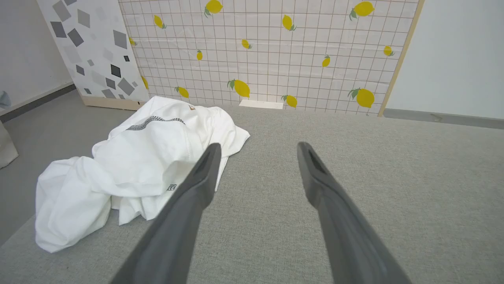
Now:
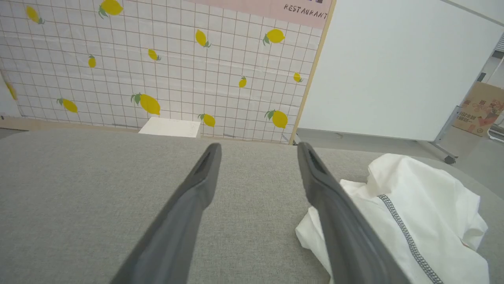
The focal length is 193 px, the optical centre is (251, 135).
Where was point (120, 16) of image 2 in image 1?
[220, 13]
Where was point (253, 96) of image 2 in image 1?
[336, 74]
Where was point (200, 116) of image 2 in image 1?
[283, 97]
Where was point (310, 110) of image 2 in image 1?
[402, 87]
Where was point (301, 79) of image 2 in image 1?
[392, 53]
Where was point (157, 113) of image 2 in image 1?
[247, 95]
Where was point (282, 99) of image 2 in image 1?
[369, 76]
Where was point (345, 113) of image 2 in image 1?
[449, 90]
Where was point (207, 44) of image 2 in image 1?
[292, 27]
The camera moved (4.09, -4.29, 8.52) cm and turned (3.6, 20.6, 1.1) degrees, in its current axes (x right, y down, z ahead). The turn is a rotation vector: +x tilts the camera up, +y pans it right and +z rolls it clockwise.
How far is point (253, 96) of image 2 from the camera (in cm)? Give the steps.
In image 1: (336, 74)
Lens distortion: small
Corrected for the turn = (336, 74) rotated by (-3.6, -20.6, -1.1) degrees = (260, 91)
Shift in x = 260 − 253 = 7 px, too small to triangulate
Depth by eye ≈ 87.0 cm
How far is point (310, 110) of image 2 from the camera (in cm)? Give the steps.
In image 1: (402, 87)
Lens distortion: small
Corrected for the turn = (402, 87) rotated by (-3.6, -20.6, -1.1) degrees = (310, 105)
Shift in y = 105 − 110 = -5 px, too small to triangulate
Depth by eye ≈ 114.8 cm
